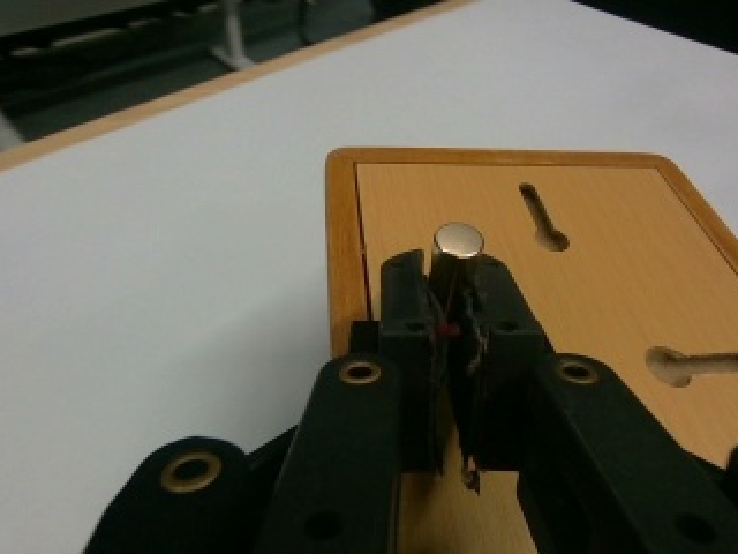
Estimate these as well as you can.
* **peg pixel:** (457, 248)
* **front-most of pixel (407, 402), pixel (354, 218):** Pixel (407, 402)
